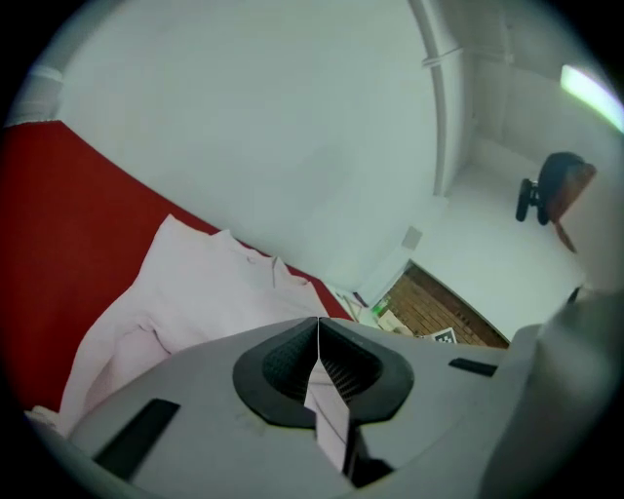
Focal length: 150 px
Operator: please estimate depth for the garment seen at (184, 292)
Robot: It's 151 mm away.
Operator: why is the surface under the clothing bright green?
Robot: it's not green, it's red.
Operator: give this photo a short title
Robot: gripper near a pale pink garment
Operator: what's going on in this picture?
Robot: a tilted fisheye view from a gripper shows a pale pink long-sleeved garment on a red surface, with white walls and a bright ceiling light in the room.
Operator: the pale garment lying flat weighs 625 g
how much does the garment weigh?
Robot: 625 g
